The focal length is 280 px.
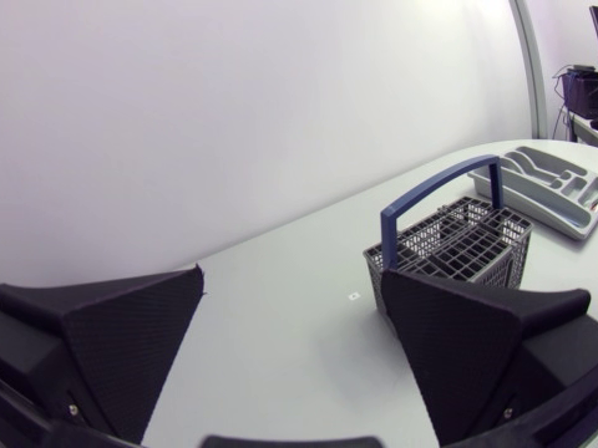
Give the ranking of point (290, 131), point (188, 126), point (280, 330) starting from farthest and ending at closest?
point (290, 131) → point (188, 126) → point (280, 330)

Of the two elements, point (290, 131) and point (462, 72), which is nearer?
point (290, 131)

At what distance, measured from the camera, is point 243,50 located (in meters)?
0.612

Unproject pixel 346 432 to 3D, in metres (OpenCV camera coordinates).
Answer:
(0.060, 0.255, 0.272)

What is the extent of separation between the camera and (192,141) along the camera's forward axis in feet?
2.173

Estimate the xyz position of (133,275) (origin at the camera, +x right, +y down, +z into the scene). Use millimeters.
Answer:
(-494, 165, 739)

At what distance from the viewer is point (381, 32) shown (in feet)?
2.266

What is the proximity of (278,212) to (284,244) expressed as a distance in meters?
0.126

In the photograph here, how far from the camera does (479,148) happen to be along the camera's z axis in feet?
2.784

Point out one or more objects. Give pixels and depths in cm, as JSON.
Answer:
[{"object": "basket", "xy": [460, 243], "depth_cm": 32.8}]

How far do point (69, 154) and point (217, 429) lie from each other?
2.407ft

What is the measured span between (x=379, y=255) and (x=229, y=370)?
29.7 cm

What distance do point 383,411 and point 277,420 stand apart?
13.7 cm

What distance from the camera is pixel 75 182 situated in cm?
59.0

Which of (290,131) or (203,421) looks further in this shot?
(290,131)

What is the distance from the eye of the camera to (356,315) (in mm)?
441

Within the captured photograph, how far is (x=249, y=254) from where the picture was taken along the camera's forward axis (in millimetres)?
720

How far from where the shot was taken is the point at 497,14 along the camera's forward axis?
0.762 meters
